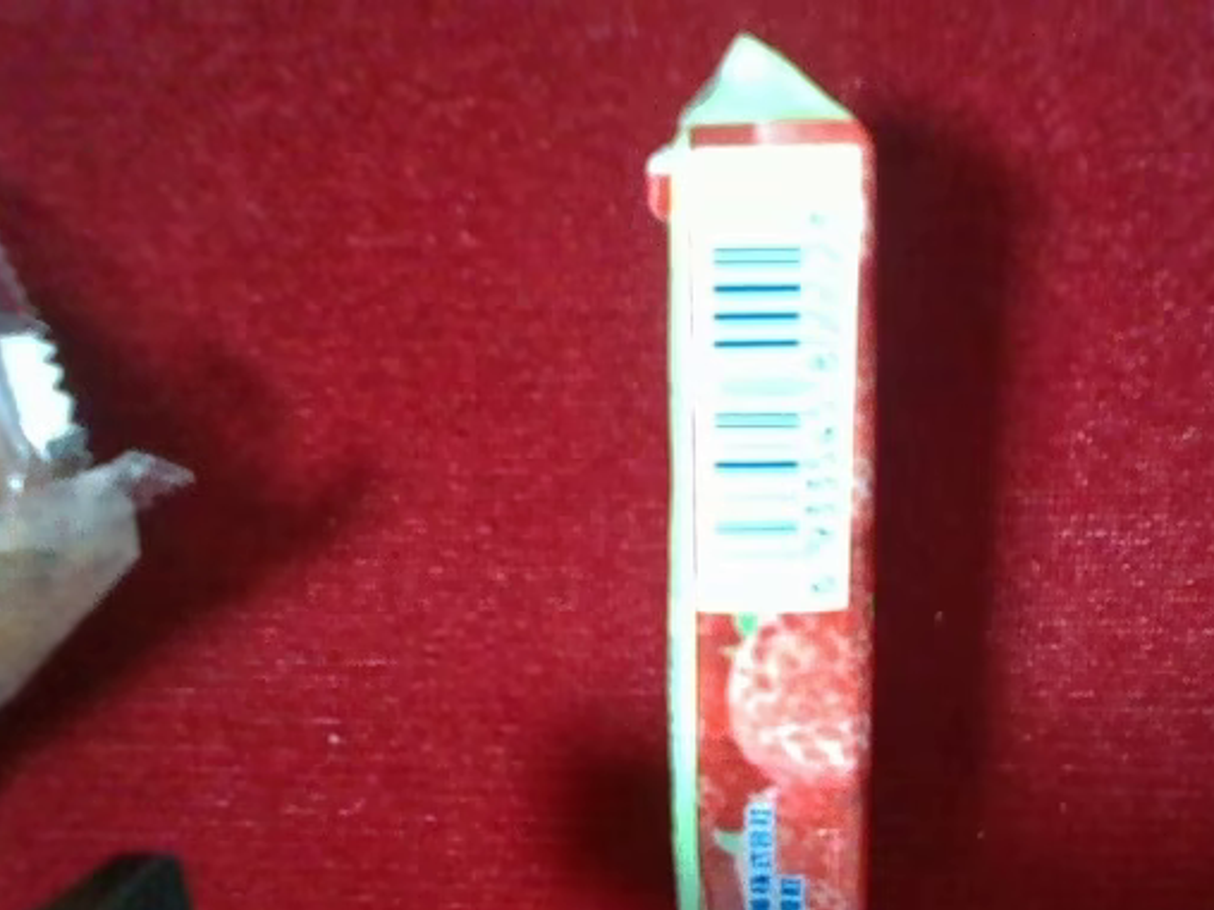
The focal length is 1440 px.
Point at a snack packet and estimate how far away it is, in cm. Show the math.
Pixel: (761, 189)
Endpoints: (670, 591), (871, 591)
Size in pixels = 871 - 670 = 201 px
Physical size ~ 1.7 cm
Distance from the camera = focal length * physical size / size in pixels = 1440 * 1.7 / 201 = 12.2 cm
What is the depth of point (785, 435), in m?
0.117
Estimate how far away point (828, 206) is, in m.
0.111
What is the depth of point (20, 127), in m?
0.144
